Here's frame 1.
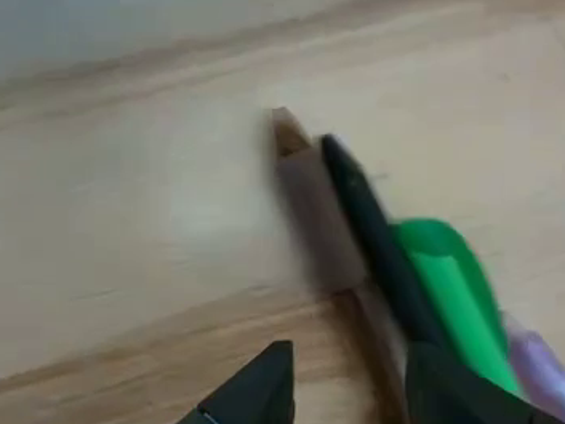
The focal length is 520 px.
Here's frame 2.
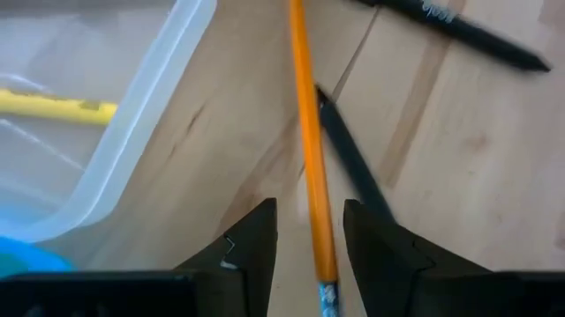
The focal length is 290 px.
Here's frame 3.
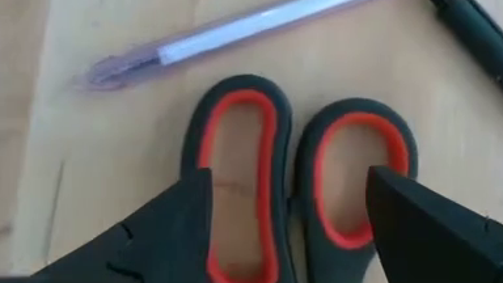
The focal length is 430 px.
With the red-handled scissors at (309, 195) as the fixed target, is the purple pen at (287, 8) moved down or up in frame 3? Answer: down
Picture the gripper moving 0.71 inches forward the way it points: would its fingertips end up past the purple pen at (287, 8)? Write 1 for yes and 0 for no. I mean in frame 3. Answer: 0
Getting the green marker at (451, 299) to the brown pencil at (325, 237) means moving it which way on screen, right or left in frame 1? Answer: left
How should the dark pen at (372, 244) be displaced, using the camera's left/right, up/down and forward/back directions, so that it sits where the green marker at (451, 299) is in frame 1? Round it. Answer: 1 inch right, 1 inch down, 0 inches forward
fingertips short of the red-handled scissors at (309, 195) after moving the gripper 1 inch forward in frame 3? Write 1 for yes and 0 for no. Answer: 0
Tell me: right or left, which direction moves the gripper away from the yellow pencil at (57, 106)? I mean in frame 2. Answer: right
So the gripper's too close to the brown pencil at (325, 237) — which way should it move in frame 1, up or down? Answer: down
